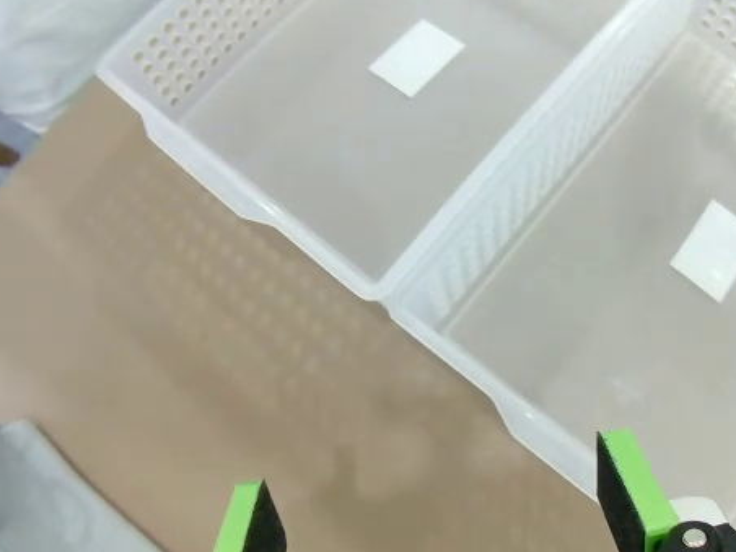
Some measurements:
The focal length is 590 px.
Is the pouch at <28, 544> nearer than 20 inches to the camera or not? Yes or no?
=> Yes.
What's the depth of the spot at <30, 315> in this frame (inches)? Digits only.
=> 13.4
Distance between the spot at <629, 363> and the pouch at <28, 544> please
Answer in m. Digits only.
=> 0.324
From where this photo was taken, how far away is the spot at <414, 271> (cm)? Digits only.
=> 23.1
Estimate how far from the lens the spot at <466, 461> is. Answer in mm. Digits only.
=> 278
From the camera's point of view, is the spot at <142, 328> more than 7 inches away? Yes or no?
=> Yes.
